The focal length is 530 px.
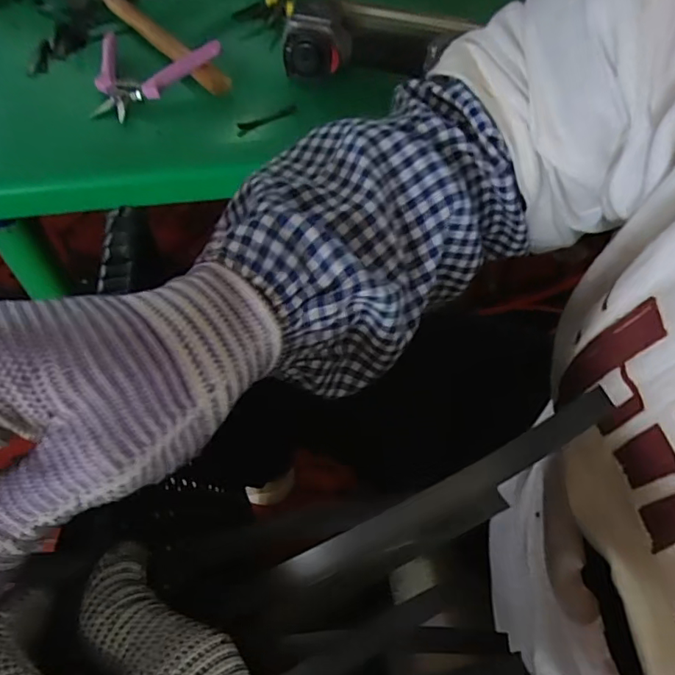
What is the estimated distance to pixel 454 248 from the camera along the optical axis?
260 millimetres

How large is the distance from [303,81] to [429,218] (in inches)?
15.95

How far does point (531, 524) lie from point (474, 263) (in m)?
0.17

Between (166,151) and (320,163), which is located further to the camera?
(166,151)

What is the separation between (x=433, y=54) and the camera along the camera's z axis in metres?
0.57

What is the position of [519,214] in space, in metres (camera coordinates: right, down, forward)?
(0.093, -0.063, 0.274)

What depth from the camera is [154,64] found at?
0.61m

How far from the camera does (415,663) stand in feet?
0.61

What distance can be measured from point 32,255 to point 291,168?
0.51 meters

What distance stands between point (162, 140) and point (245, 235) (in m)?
0.40

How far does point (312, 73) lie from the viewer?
0.56 m

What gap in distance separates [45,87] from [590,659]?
680mm

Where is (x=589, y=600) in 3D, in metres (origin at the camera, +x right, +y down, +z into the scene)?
(0.126, 0.132, 0.267)

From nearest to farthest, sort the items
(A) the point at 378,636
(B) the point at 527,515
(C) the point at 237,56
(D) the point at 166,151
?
(A) the point at 378,636, (B) the point at 527,515, (D) the point at 166,151, (C) the point at 237,56

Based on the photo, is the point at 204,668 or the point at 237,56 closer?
the point at 204,668

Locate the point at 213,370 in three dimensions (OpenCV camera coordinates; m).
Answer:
(-0.041, 0.011, 0.178)

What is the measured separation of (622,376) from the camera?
221 millimetres

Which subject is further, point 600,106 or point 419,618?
point 600,106

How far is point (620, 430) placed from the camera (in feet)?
0.75

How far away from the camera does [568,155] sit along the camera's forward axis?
245 millimetres

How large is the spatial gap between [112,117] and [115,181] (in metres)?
0.08

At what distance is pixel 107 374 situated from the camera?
0.16 metres

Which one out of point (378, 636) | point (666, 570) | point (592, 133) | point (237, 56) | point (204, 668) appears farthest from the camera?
point (237, 56)
